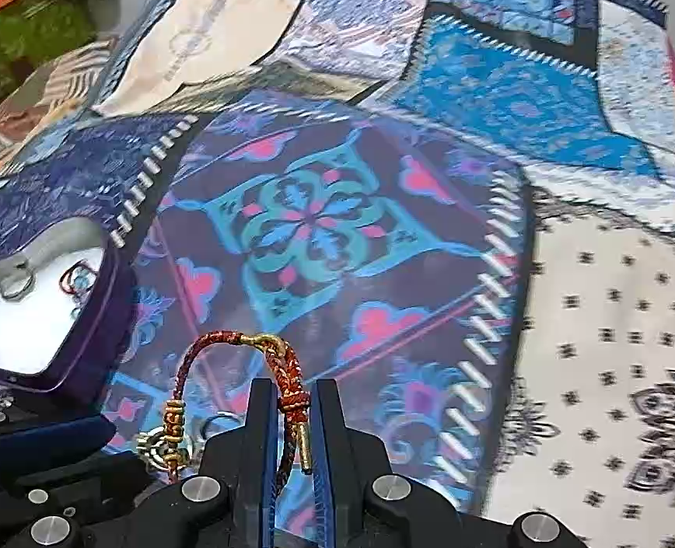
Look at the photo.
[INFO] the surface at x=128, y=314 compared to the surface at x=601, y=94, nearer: the surface at x=128, y=314
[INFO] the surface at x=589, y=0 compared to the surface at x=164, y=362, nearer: the surface at x=164, y=362
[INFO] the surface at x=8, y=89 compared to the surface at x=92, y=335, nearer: the surface at x=92, y=335
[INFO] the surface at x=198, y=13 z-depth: 546 mm
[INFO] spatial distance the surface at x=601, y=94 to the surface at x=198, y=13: 512 mm
